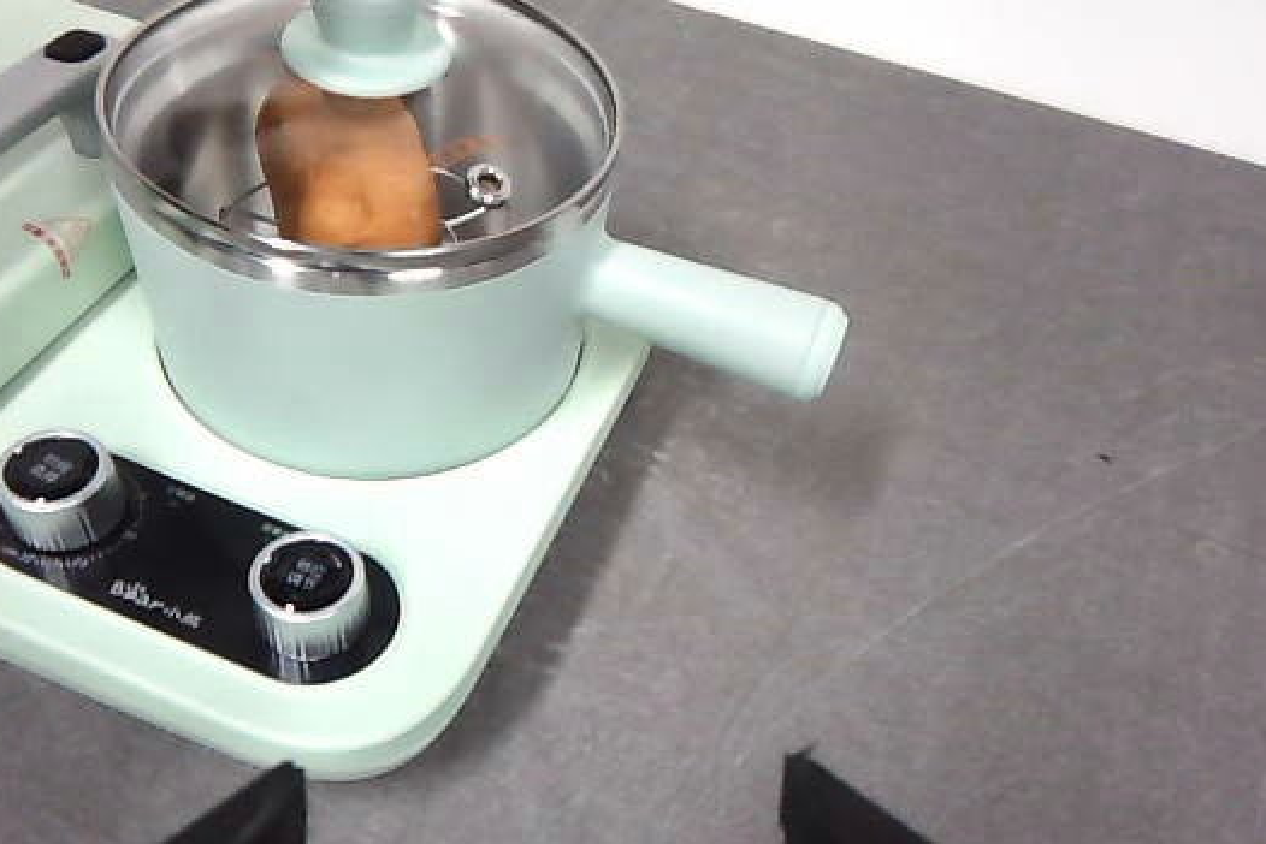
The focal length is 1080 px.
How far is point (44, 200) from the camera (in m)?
0.38
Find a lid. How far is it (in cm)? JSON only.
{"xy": [518, 119], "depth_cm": 37.9}
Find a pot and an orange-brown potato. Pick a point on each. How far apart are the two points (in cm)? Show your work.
Pot: at (364, 364), depth: about 32.5 cm
Orange-brown potato: at (342, 159), depth: about 33.5 cm
Gap in the image plane: about 6.5 cm
Depth gap = 33.5 - 32.5 = 1.0 cm
Straight-line distance = sqrt(gap in the image plane^2 + depth gap^2) = sqrt(6.5^2 + 1.0^2) = 6.6 cm
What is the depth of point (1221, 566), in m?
0.45
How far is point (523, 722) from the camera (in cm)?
37.8
